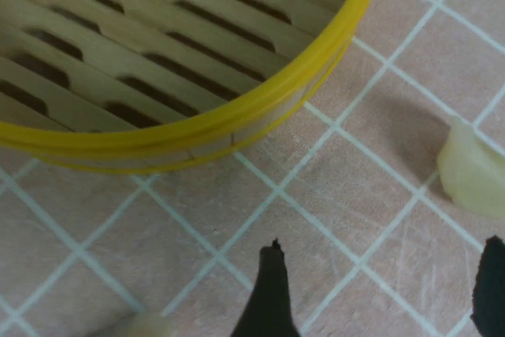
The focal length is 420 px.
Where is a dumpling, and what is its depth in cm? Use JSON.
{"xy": [470, 173], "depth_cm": 21.8}
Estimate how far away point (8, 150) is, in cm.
23.3
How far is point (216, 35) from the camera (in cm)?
21.4
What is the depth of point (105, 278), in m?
0.217
